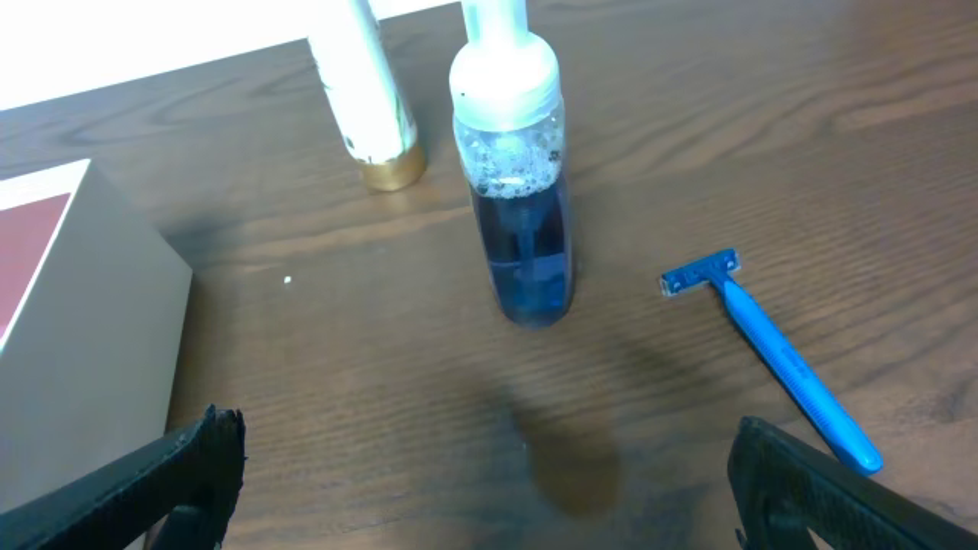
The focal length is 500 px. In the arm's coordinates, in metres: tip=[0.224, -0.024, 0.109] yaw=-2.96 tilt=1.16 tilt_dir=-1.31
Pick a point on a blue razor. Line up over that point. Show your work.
Blue razor: pixel (781, 358)
Where the gripper would land: below the picture
Gap right in the picture ≈ 0.109 m
Gap up in the picture ≈ 0.077 m
Picture right, in the arm's axes = (cos(yaw), sin(yaw)) = (cos(-2.96), sin(-2.96)) = (-0.984, -0.181)
Picture up, in the arm's axes = (-sin(yaw), cos(yaw)) = (0.181, -0.984)
Move = gap right × picture right + gap up × picture up = 0.109 × (-0.984, -0.181) + 0.077 × (0.181, -0.984) = (-0.093, -0.095) m
Target = tip + move = (0.224, -0.024) + (-0.093, -0.095) = (0.131, -0.119) m
Distance to move = √((-0.093)² + (-0.095)²) = 0.133 m
Lined up to begin with (within 0.02 m)? 0.133 ≥ 0.02, so no
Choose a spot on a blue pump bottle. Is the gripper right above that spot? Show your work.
Blue pump bottle: pixel (520, 199)
Where the gripper would land: below the picture
Gap right in the picture ≈ 0.007 m
Gap up in the picture ≈ 0.113 m
Picture right, in the arm's axes = (cos(yaw), sin(yaw)) = (cos(-2.96), sin(-2.96)) = (-0.984, -0.181)
Picture up, in the arm's axes = (-sin(yaw), cos(yaw)) = (0.181, -0.984)
Move = gap right × picture right + gap up × picture up = 0.007 × (-0.984, -0.181) + 0.113 × (0.181, -0.984) = (0.014, -0.112) m
Target = tip + move = (0.224, -0.024) + (0.014, -0.112) = (0.238, -0.136) m
Distance to move = √(0.014² + (-0.112)²) = 0.113 m
Lined up (within 0.02 m)? 0.113 ≥ 0.02, so no
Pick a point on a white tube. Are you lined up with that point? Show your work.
White tube: pixel (364, 92)
Where the gripper would land: below the picture
Gap right in the picture ≈ -0.081 m
Gap up in the picture ≈ 0.241 m
Picture right, in the arm's axes = (cos(yaw), sin(yaw)) = (cos(-2.96), sin(-2.96)) = (-0.984, -0.181)
Picture up, in the arm's axes = (-sin(yaw), cos(yaw)) = (0.181, -0.984)
Move = gap right × picture right + gap up × picture up = -0.081 × (-0.984, -0.181) + 0.241 × (0.181, -0.984) = (0.123, -0.222) m
Target = tip + move = (0.224, -0.024) + (0.123, -0.222) = (0.347, -0.246) m
Distance to move = √(0.123² + (-0.222)²) = 0.254 m
Lined up (within 0.02 m)? 0.254 ≥ 0.02, so no
